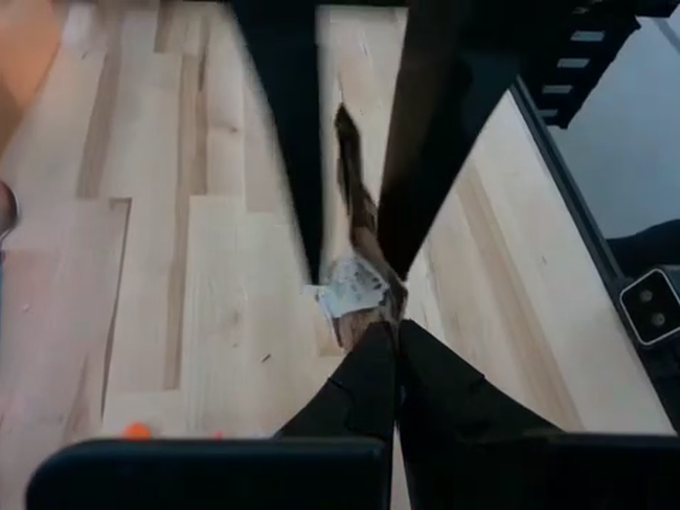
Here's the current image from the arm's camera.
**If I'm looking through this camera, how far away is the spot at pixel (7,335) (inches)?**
The depth is 11.5 inches.

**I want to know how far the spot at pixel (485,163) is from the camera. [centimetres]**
41.9 centimetres from the camera.

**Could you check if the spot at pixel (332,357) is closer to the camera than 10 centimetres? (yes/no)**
No

